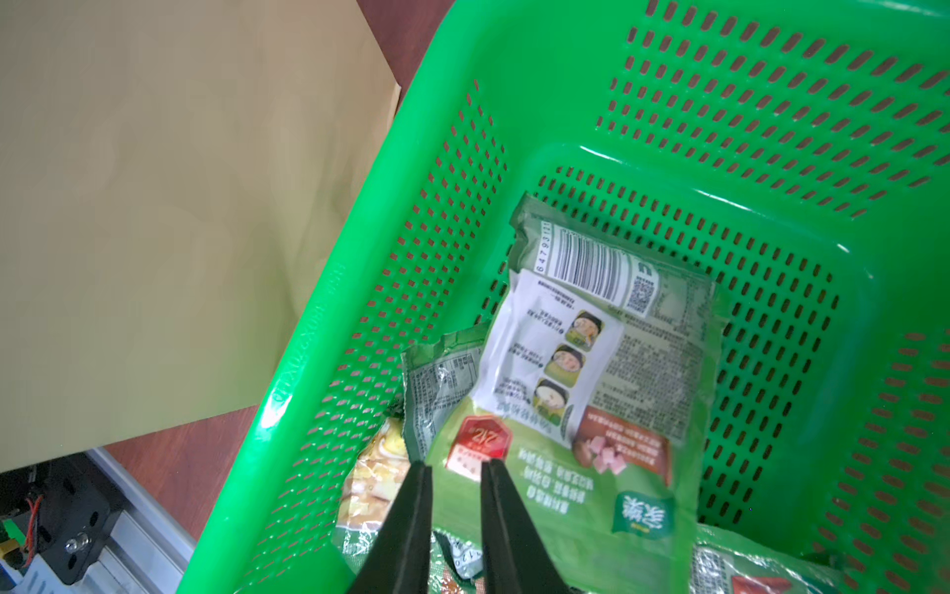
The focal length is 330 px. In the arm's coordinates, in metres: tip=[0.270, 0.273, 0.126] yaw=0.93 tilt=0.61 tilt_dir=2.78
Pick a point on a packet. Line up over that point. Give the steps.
Packet: at (589, 401)
Where the gripper would land: (483, 438)
Error right in the image ≈ 0.045 m
Error up in the image ≈ 0.012 m
Image right, in the arm's axes = (cos(yaw), sin(yaw)) = (cos(0.93), sin(0.93)) = (0.598, 0.802)
Image up, in the arm's axes = (-sin(yaw), cos(yaw)) = (-0.802, 0.598)
Move = error right × image right + error up × image up = 0.045 × (0.598, 0.802) + 0.012 × (-0.802, 0.598) = (0.017, 0.043) m
Goal = tip + move = (0.270, 0.273) + (0.017, 0.043) = (0.287, 0.316) m
Length of the move = √(0.017² + 0.043²) = 0.046 m
Lined up before the move (within 0.02 m)? 0.046 ≥ 0.02, so no
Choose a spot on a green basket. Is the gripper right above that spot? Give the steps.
Green basket: at (737, 132)
Where the gripper would land: (483, 438)
Error right in the image ≈ 0.117 m
Error up in the image ≈ 0.128 m
Image right, in the arm's axes = (cos(yaw), sin(yaw)) = (cos(0.93), sin(0.93)) = (0.598, 0.802)
Image up, in the arm's axes = (-sin(yaw), cos(yaw)) = (-0.802, 0.598)
Move = error right × image right + error up × image up = 0.117 × (0.598, 0.802) + 0.128 × (-0.802, 0.598) = (-0.033, 0.170) m
Goal = tip + move = (0.270, 0.273) + (-0.033, 0.170) = (0.237, 0.443) m
Length of the move = √((-0.033)² + 0.170²) = 0.173 m
Lined up (within 0.02 m)? 0.173 ≥ 0.02, so no
